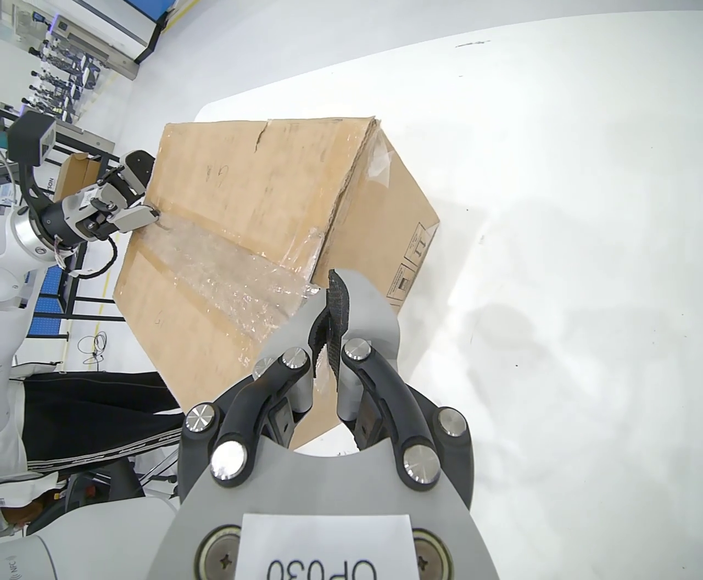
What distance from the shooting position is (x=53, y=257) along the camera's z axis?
318 mm

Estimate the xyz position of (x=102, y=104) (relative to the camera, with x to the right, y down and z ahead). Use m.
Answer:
(-3.151, -2.403, 3.277)

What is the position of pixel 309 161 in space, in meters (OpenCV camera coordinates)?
(-0.019, -0.077, 0.167)

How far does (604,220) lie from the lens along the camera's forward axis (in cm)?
19.4

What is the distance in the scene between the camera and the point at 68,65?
2961 millimetres

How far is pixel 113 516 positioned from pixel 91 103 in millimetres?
5095

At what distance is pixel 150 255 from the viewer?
0.952 ft

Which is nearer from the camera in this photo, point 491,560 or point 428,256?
point 491,560

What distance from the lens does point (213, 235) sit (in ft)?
0.73

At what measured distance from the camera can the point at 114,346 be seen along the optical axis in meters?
2.29

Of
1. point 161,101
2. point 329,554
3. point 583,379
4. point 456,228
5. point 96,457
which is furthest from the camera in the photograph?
point 161,101

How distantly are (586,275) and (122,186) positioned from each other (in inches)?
20.92

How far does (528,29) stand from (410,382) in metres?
0.39

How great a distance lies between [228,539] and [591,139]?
33.5 cm

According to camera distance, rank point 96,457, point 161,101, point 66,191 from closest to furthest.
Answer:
point 96,457
point 66,191
point 161,101

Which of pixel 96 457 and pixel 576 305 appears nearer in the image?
pixel 576 305

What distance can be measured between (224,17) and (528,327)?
3418 mm

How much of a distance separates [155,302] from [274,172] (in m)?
0.19

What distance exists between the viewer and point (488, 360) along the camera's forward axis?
0.23 m

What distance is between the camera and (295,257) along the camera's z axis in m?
0.16

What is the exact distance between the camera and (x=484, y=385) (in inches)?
9.12

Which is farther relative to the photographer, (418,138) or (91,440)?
(91,440)

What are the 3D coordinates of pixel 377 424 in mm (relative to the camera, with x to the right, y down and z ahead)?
(11, 40, 73)
